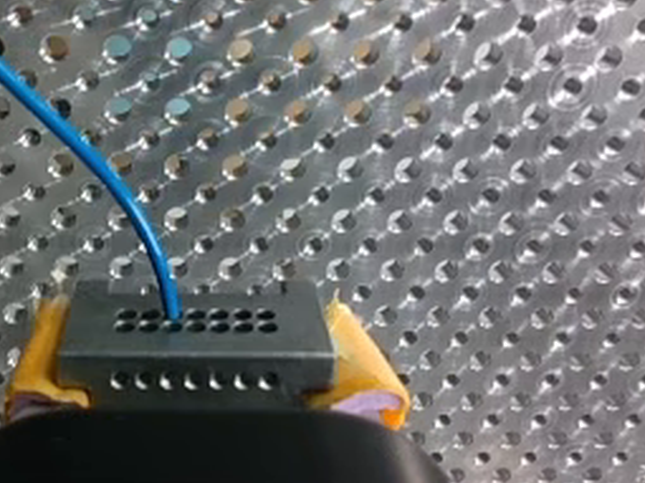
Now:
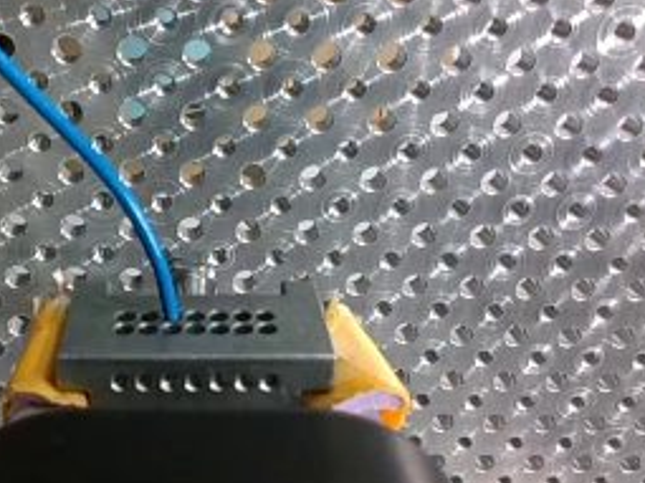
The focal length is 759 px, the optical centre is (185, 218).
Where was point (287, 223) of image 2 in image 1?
[269, 212]
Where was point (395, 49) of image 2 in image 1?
[369, 44]
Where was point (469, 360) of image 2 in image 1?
[445, 341]
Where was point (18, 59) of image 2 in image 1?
[8, 58]
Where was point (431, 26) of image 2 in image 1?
[402, 23]
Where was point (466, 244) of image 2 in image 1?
[441, 229]
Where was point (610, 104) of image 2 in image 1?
[575, 95]
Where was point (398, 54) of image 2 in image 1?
[371, 49]
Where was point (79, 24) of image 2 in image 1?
[66, 24]
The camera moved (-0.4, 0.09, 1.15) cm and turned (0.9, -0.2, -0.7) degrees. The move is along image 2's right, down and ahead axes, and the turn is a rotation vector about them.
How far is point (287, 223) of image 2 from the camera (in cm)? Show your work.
In image 1: (269, 212)
Lens distortion: small
Without the rotation = (269, 212) rotated by (-0.9, 0.2, 0.7) degrees = (272, 225)
Disparity in x = 272 − 287 = -15 px
Pixels from centre = 272 − 185 = 87 px
Depth = (focal length × move right − pixels from centre × move ahead) ÷ disparity = (759 × (-0.4) − 87 × 1.15) ÷ (-15) = (-303.6 − 100.05) ÷ (-15) = -403.65 ÷ (-15) = 26.9 cm
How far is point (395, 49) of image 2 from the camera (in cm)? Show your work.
In image 1: (369, 44)
Lens distortion: small
Without the rotation = (369, 44) rotated by (-0.9, 0.2, 0.7) degrees = (373, 59)
Disparity in x = 373 − 395 = -22 px
Pixels from centre = 373 − 185 = 188 px
Depth = (focal length × move right − pixels from centre × move ahead) ÷ disparity = (759 × (-0.4) − 188 × 1.15) ÷ (-22) = (-303.6 − 216.2) ÷ (-22) = -519.8 ÷ (-22) = 23.6 cm
